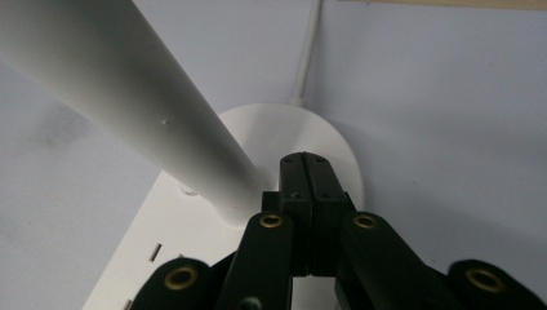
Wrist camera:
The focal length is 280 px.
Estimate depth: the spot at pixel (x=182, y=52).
228 millimetres

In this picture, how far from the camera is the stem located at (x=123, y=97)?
52 millimetres

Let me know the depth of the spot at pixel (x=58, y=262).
169 millimetres

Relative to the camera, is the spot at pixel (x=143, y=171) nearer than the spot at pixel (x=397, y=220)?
No

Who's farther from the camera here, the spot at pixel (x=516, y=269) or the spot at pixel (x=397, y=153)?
The spot at pixel (x=397, y=153)

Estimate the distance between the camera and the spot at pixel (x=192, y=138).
69 millimetres

